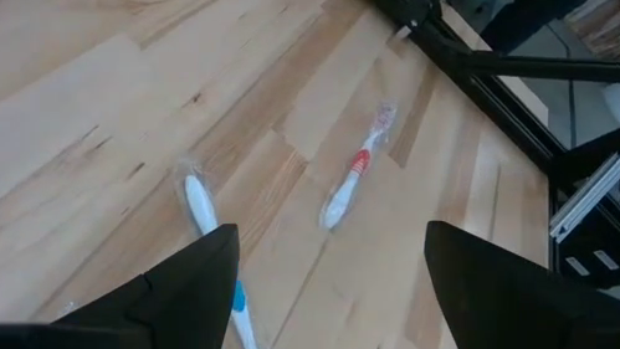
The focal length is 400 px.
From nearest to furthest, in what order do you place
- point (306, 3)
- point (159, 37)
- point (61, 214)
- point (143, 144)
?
point (61, 214) → point (143, 144) → point (159, 37) → point (306, 3)

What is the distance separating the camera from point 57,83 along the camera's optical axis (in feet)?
0.815

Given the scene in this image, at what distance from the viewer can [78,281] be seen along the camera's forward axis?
212mm

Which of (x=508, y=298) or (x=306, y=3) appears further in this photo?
(x=306, y=3)

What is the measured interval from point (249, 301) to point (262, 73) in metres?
0.195

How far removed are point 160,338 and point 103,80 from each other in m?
0.255

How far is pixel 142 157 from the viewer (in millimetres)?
261

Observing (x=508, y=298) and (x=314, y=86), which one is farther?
(x=314, y=86)

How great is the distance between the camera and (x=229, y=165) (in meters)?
0.296

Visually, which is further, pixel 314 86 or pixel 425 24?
pixel 425 24

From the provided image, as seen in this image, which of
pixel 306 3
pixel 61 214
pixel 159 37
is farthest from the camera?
pixel 306 3

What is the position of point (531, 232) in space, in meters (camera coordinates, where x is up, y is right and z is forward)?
(-0.071, 0.271, 0.500)

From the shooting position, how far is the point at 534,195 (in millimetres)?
549

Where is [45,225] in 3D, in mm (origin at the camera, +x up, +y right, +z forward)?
(-27, -143, 214)

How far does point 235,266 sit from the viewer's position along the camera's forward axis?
0.101 meters

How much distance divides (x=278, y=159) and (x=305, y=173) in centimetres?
2.5

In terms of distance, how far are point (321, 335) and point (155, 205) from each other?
0.466ft

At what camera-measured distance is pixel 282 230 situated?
0.979ft

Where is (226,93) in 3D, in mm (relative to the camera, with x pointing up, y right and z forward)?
(66, -67, 323)

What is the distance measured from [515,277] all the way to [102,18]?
1.030ft

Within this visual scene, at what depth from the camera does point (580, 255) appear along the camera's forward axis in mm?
653

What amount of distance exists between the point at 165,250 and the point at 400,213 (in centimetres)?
22.0

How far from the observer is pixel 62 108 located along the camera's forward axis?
0.244 m
